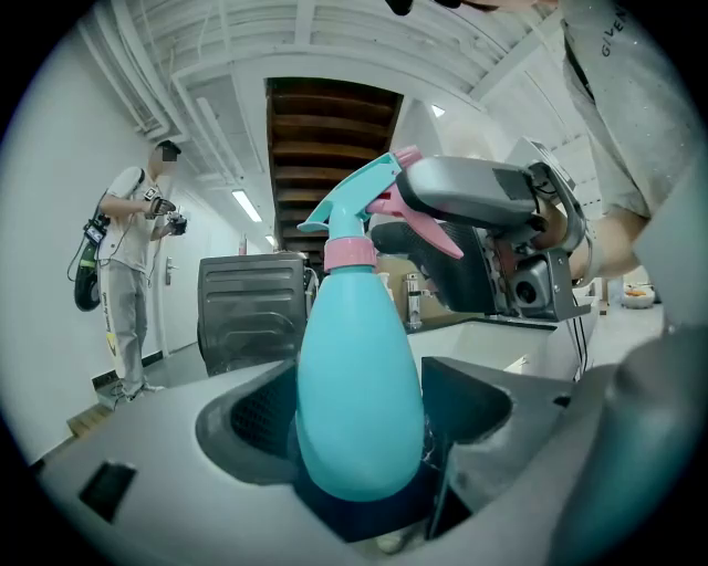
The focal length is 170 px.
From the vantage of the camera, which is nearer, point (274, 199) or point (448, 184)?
point (448, 184)

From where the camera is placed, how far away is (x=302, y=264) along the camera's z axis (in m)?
0.713

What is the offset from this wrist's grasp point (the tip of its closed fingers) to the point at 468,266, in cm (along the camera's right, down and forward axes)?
(8.8, -6.6, 1.7)

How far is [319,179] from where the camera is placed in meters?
1.704

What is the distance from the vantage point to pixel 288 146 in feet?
4.455

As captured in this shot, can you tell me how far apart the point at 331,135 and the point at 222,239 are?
2.662m

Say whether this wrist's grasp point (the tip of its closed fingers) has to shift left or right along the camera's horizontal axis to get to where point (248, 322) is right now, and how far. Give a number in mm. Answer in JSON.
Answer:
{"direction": "left", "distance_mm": 472}

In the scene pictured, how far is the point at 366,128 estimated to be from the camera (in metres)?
1.346

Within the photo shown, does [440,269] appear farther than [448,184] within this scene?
Yes

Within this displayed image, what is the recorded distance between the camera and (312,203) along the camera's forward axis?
2.032m

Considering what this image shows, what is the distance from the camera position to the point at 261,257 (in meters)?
0.674

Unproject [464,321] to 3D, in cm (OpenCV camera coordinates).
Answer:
(38.1, 14.2, 52.5)

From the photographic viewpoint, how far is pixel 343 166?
5.633 ft

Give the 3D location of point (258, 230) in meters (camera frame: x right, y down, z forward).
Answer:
(-2.533, -1.314, 3.855)

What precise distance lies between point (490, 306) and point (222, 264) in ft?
2.889

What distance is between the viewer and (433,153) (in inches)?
42.75

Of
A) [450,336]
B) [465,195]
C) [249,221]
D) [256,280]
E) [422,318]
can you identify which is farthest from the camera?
[249,221]

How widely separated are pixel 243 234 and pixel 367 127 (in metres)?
1.588

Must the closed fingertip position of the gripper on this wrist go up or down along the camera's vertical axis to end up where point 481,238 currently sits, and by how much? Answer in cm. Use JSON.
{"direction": "up", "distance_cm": 9.1}

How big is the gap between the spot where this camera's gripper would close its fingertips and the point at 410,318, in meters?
0.453

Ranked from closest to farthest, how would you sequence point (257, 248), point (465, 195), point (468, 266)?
point (465, 195) < point (468, 266) < point (257, 248)

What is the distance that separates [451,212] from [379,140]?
206.4 cm

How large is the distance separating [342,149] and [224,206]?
261.5 centimetres

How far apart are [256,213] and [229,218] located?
2.025 feet

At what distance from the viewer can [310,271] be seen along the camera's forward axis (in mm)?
777

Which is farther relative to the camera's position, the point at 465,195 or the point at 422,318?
the point at 422,318

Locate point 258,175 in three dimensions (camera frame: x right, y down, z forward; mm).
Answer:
(-1507, -1633, 2095)
